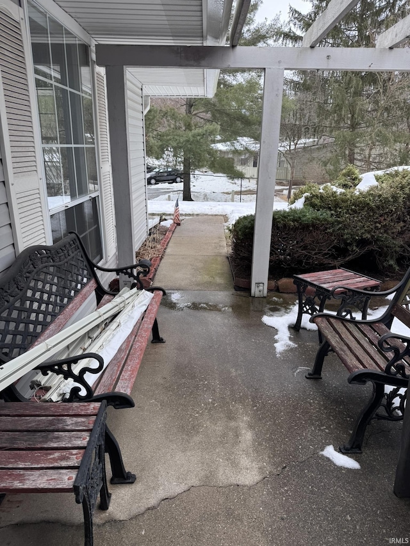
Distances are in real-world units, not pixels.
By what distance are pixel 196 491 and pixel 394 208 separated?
4212 mm

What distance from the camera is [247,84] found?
1238 cm

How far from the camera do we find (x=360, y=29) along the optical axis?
11.8 meters

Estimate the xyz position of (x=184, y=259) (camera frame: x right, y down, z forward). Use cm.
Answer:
(-33, -22, 617)

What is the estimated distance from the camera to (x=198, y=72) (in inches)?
208

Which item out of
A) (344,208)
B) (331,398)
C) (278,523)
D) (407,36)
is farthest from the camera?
(344,208)

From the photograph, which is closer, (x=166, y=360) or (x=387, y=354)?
(x=387, y=354)

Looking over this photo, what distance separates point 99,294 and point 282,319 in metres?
1.95

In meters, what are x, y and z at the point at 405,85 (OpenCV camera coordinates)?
(6.12, -5.74, 11.51)

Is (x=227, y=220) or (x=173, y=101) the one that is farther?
(x=173, y=101)

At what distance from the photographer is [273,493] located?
2.01 meters

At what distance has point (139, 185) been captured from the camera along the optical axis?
6883mm

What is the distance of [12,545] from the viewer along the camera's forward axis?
67.1 inches

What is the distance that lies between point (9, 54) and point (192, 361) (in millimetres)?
2564

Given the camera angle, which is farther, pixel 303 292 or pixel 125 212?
pixel 125 212

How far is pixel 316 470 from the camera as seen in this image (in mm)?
2154

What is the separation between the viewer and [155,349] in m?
3.42

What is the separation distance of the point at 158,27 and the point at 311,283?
2.89 metres

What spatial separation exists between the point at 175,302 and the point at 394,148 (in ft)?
36.6

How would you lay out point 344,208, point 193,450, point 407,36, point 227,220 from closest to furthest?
point 193,450, point 407,36, point 344,208, point 227,220

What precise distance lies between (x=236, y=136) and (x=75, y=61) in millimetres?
10608

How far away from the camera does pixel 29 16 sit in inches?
104

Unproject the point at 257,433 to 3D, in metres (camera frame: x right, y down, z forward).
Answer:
(0.34, 1.03, 2.43)
